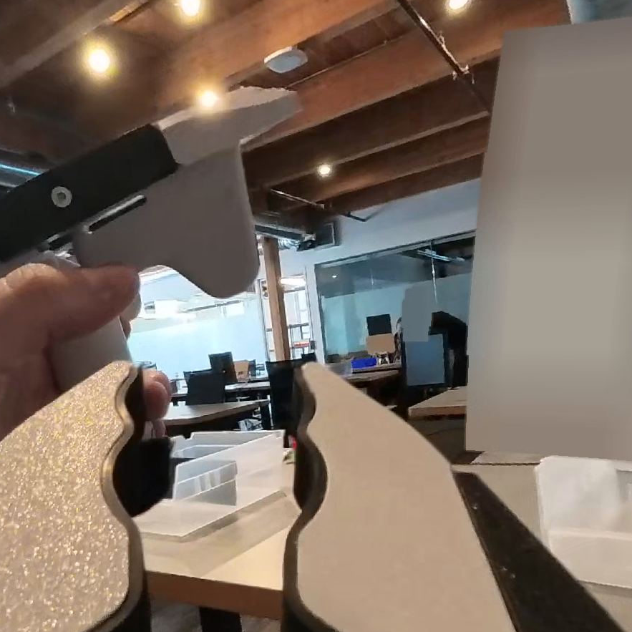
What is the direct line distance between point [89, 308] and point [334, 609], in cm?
11.6 cm

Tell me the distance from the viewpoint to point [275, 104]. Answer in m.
0.204 m

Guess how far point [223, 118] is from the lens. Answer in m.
0.193 m

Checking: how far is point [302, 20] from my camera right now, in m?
4.158 m

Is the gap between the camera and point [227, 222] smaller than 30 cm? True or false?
True

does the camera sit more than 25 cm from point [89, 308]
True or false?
False

